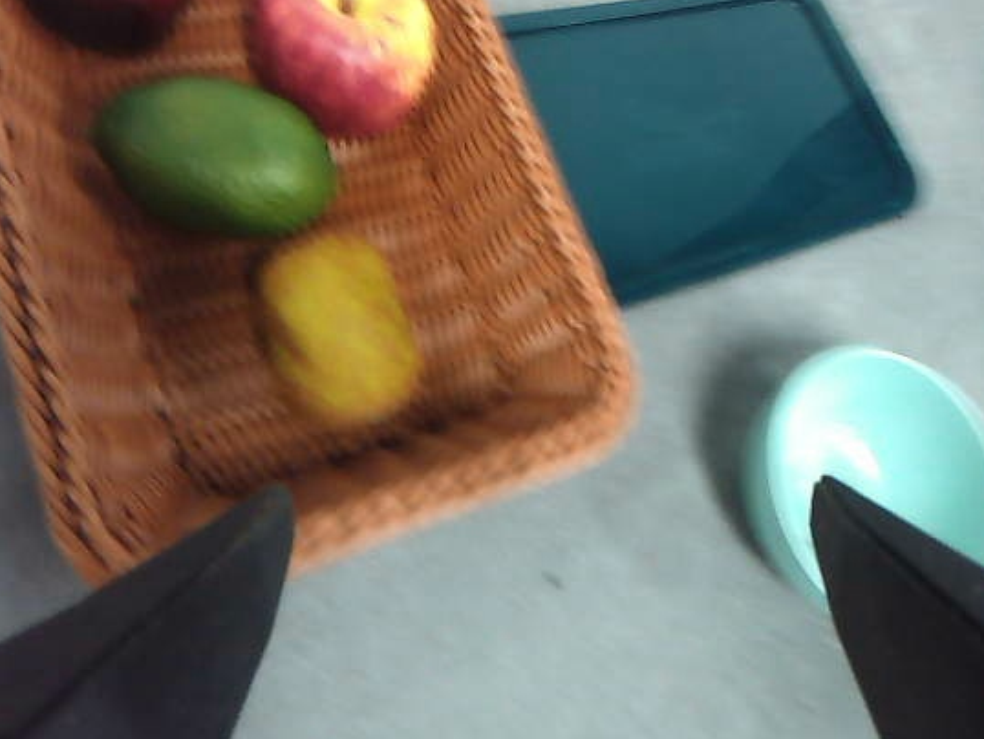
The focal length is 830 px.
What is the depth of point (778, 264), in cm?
44.1
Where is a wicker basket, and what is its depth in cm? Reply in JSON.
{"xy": [560, 286], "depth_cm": 32.7}
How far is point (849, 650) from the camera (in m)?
0.109
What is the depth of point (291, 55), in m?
0.312
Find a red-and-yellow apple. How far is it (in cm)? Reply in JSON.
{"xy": [344, 33], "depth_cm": 31.0}
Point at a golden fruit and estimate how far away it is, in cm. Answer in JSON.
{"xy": [337, 328], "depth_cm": 29.0}
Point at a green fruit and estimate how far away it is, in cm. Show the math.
Position in the image: (218, 156)
Edge pixels: (212, 230), (218, 77)
Apparent size = √((218 − 212)² + (230 − 77)²) = 153 px
Real size ≈ 5.6 cm
Distance from the camera = focal length × real size / apparent size = 830 × 5.6 / 153 = 30.4 cm
